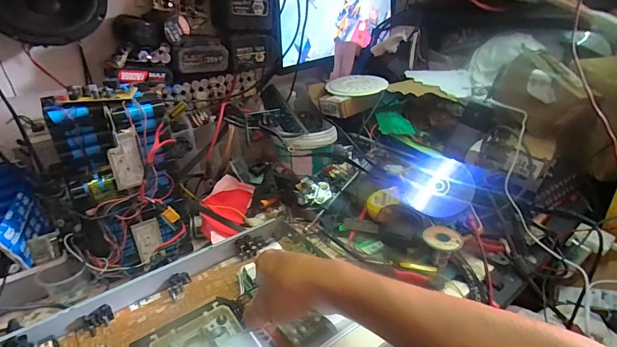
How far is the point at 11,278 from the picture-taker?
52.0 cm

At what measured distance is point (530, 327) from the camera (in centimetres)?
24.2

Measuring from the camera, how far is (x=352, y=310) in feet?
0.986

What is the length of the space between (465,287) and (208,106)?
0.582 metres

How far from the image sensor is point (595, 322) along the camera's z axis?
0.648 m

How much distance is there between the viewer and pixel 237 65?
2.474ft

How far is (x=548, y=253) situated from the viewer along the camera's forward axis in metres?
0.601

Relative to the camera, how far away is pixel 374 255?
637 mm

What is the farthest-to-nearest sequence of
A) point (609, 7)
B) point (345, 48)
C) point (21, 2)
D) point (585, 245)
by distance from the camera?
point (609, 7), point (345, 48), point (585, 245), point (21, 2)

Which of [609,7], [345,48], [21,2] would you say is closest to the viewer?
[21,2]

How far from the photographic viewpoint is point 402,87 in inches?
33.67

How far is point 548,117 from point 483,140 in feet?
0.393

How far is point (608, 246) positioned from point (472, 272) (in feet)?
1.082

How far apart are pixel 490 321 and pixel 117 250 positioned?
1.712ft

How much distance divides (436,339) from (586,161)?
0.651 m

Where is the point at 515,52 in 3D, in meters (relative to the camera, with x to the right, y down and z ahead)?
(0.470, -0.274, 0.823)

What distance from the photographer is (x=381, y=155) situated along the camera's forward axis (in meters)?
0.816

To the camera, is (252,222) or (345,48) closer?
(252,222)

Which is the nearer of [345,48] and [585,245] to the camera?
[585,245]

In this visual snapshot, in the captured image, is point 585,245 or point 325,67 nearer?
point 585,245

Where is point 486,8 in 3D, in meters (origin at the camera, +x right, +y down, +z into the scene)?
(0.426, -0.395, 0.866)

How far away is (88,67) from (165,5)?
0.178m

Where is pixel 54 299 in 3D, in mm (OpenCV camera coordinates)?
(-382, 189, 545)
